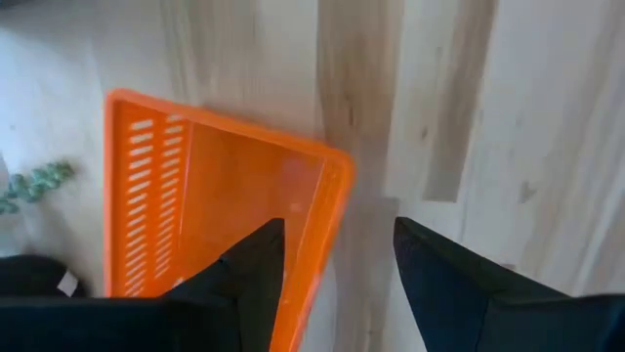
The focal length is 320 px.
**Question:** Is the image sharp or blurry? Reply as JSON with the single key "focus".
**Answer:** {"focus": "blurry"}

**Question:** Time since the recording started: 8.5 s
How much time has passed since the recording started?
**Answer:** 8.5 s

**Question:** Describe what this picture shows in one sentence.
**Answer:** An orange plastic basket with slotted sides sits on a pale wood-patterned surface, with dark gripper fingers in front of it and a bit of green, leafy-looking material at the left.

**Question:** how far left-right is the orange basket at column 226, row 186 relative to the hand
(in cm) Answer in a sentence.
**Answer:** It's 6.8 cm left.

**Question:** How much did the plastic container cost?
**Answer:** Can't tell from the photo.

